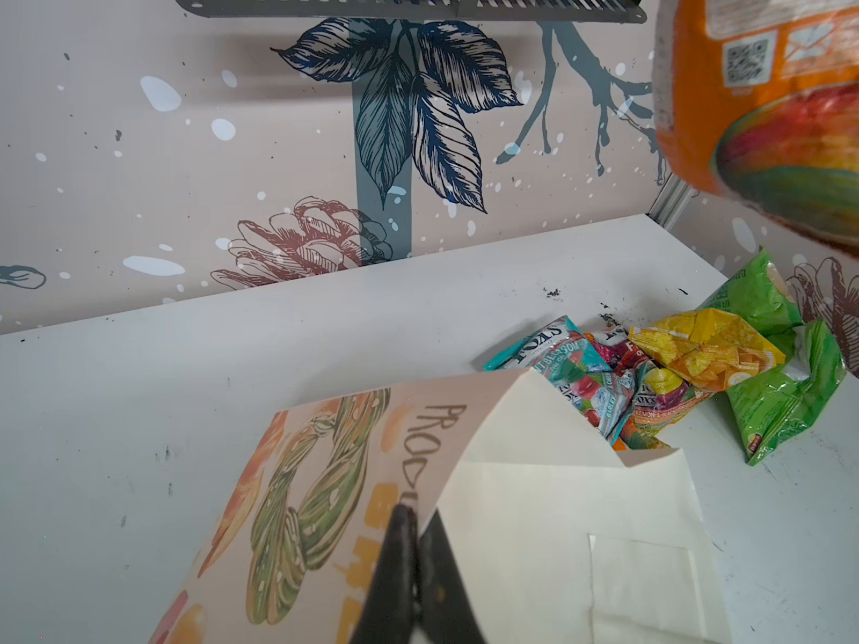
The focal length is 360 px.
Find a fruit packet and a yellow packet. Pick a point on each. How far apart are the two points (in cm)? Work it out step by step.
Fruit packet: at (777, 401), depth ≈ 40.0 cm
Yellow packet: at (710, 347), depth ≈ 38.1 cm
Gap in the image plane ≈ 10.7 cm
Depth gap = 40.0 - 38.1 = 1.9 cm
Total distance = √(gap in the image plane² + depth gap²) = √(10.7² + 1.9²) = 10.9 cm
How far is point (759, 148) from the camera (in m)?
0.112
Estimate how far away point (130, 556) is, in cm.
31.4
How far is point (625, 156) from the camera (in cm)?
66.1
